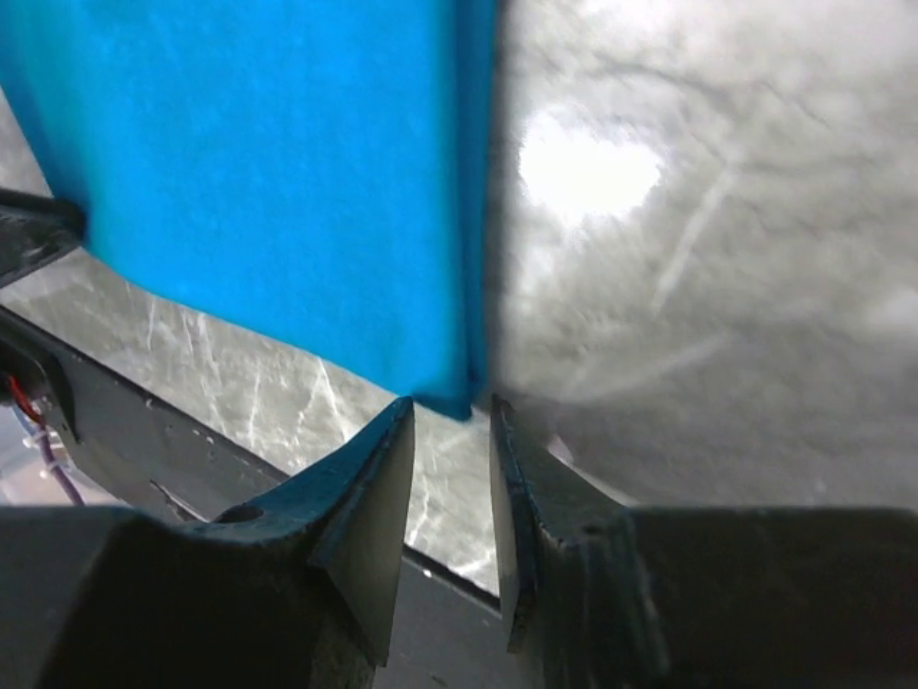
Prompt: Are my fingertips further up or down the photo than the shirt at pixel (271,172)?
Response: down

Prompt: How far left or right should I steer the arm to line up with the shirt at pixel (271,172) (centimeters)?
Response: left: 4.5

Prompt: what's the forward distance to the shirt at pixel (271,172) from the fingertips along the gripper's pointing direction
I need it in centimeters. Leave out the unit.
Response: 4.1

